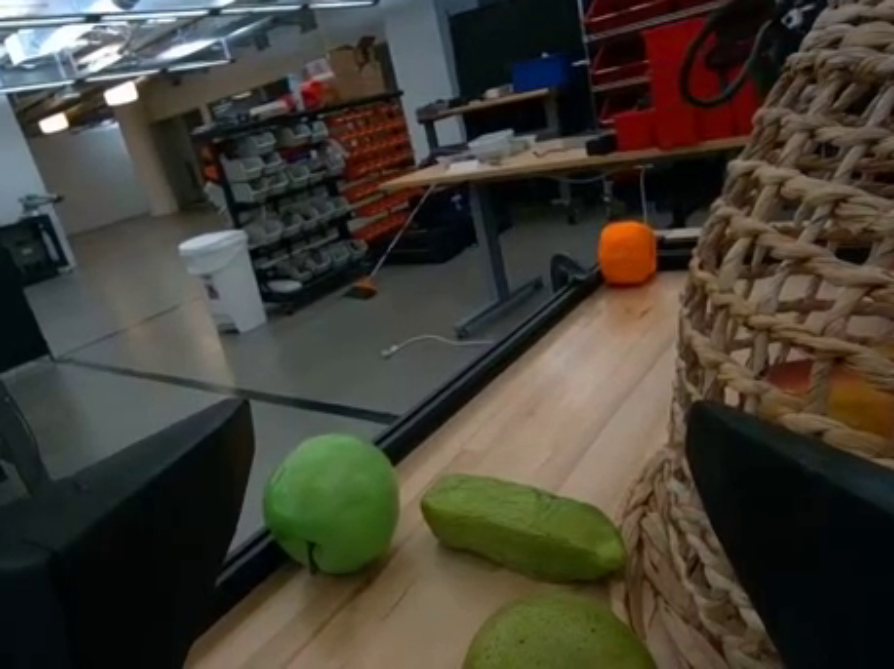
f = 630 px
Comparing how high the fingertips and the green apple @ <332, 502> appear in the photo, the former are higher.
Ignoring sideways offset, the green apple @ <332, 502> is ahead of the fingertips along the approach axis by 20.4 centimeters.
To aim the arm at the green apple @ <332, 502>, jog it 6.4 centimeters left and 16.1 centimeters down.
